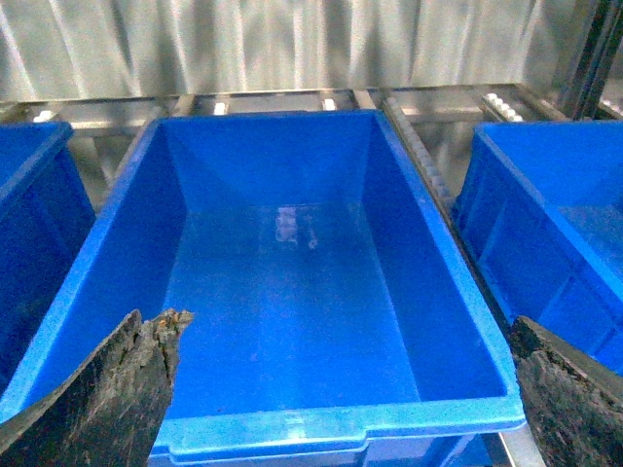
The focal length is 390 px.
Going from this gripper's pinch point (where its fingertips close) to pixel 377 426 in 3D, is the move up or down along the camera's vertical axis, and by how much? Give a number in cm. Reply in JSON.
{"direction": "down", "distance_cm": 9.3}

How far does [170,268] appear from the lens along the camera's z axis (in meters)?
0.591

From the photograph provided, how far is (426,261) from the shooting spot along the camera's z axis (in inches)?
16.41

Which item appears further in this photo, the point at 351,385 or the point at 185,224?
the point at 185,224

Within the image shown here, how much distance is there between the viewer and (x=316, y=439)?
0.231 metres

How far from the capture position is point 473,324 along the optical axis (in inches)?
12.37

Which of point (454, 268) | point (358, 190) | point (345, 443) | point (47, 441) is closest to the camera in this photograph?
point (47, 441)

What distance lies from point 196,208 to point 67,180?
206 mm

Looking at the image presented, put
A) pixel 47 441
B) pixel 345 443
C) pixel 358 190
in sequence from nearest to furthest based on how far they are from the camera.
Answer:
pixel 47 441, pixel 345 443, pixel 358 190

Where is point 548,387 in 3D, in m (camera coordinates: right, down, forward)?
(0.052, 0.033, 0.084)

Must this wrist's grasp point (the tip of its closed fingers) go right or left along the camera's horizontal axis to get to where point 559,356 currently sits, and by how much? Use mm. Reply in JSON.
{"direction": "right", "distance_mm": 43}

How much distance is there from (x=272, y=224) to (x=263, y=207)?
0.171ft

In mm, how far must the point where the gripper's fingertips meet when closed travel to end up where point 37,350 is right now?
285

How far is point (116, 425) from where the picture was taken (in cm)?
7.6

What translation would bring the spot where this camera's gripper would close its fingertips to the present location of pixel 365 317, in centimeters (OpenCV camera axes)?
(6.5, 8.5, 42.4)

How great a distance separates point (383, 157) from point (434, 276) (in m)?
0.264

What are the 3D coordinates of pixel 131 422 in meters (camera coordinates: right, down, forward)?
(-0.038, 0.039, 0.081)

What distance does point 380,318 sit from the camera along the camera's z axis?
20.53 inches

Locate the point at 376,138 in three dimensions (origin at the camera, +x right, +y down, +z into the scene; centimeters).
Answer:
(10.4, -16.2, 62.8)

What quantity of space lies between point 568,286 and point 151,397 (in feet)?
1.363

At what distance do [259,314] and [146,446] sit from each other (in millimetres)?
449

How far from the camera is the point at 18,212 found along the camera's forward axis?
48.1cm

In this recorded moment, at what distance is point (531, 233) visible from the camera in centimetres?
43.8

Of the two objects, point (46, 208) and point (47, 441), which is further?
point (46, 208)

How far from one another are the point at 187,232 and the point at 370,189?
32.4 cm

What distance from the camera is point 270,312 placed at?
533 millimetres
